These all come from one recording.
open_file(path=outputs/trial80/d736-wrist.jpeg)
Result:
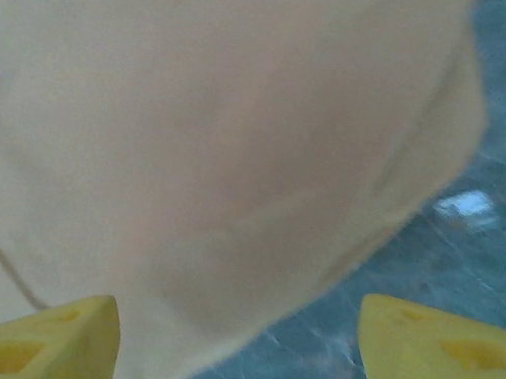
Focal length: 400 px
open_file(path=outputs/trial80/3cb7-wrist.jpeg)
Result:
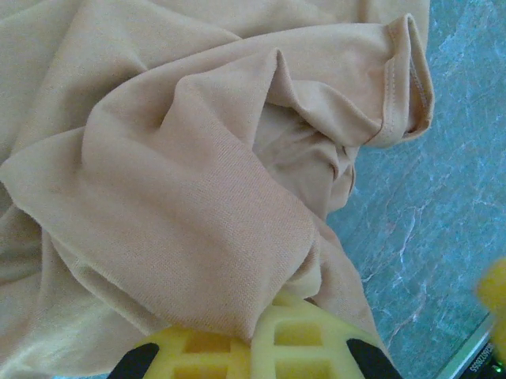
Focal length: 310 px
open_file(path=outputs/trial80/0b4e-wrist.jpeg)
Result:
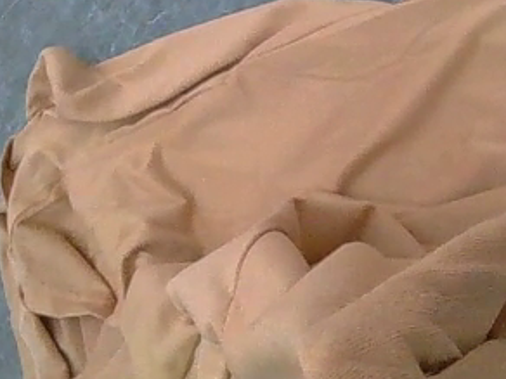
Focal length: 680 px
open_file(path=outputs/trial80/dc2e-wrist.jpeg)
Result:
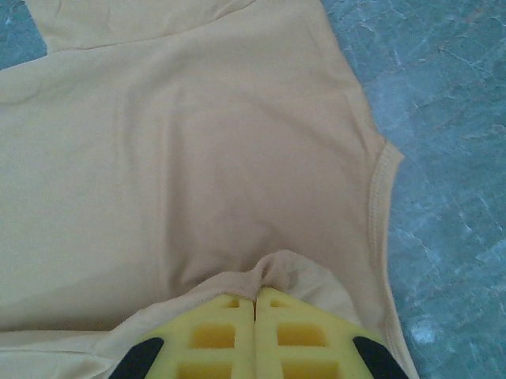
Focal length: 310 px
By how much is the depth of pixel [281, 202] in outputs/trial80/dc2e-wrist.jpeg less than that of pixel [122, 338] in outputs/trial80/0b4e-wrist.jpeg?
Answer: 16.7cm
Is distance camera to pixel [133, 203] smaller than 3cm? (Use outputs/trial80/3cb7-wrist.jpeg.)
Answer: nope
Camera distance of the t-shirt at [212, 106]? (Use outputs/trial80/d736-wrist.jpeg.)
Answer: about 11.9cm
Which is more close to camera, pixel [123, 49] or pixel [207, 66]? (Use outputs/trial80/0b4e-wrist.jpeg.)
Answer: pixel [207, 66]
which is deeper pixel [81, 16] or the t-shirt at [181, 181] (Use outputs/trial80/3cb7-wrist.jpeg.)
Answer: pixel [81, 16]
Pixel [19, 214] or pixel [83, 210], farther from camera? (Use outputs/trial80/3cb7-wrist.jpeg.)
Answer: pixel [19, 214]
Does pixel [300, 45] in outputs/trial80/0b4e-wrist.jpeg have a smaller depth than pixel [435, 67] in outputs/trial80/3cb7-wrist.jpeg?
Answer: nope
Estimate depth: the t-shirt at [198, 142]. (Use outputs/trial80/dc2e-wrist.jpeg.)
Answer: about 21.5cm
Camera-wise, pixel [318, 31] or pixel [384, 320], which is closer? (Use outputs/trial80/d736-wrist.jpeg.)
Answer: pixel [384, 320]
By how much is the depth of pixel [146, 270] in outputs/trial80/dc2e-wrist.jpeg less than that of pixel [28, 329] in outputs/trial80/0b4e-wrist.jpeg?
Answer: 21.9cm
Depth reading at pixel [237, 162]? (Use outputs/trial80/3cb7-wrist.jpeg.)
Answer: about 8.2cm
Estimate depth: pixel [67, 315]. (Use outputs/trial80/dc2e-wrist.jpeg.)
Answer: about 24.2cm
